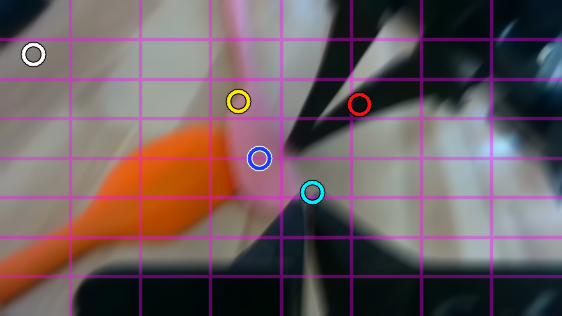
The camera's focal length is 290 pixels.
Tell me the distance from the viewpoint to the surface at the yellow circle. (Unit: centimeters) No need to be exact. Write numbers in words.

Sixteen centimetres

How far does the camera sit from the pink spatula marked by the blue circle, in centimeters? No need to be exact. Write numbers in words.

Fourteen centimetres

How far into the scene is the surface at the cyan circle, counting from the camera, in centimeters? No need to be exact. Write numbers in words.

Fifteen centimetres

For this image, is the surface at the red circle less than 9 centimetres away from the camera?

No

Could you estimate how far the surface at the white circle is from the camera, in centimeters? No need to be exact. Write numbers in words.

Twelve centimetres

